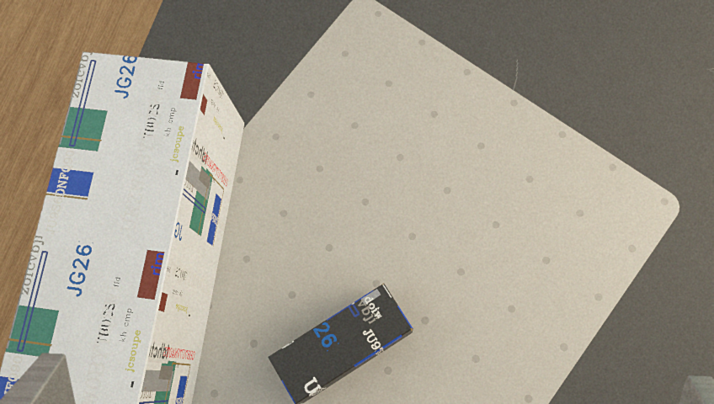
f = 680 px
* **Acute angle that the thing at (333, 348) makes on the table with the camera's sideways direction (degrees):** 32°
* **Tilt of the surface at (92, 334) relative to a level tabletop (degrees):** 0°
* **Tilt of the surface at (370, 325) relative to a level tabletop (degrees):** 0°
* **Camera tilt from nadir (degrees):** 15°
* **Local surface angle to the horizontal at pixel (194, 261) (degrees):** 90°
